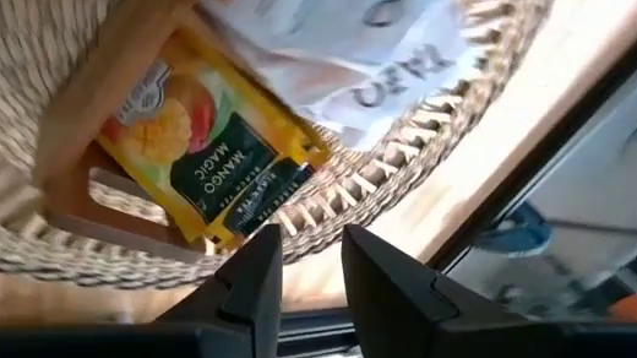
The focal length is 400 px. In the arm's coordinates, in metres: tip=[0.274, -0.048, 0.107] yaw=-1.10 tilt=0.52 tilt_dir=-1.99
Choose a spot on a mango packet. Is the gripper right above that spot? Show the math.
Mango packet: at (217, 150)
Going straight down, the gripper lands at: (260, 128)
Error right in the picture ≈ -0.015 m
Error up in the picture ≈ -0.010 m
Picture right, in the arm's axes = (cos(yaw), sin(yaw)) = (cos(-1.10), sin(-1.10)) = (0.454, -0.891)
Picture up, in the arm's axes = (-sin(yaw), cos(yaw)) = (0.891, 0.454)
Move = error right · picture right + error up · picture up = -0.015 · (0.454, -0.891) + (-0.010) · (0.891, 0.454) = (-0.016, 0.009) m
New position = tip + move = (0.274, -0.048) + (-0.016, 0.009) = (0.258, -0.039) m
Length of the move = √((-0.016)² + 0.009²) = 0.018 m
Lined up (within 0.02 m)? 0.018 < 0.02, so yes
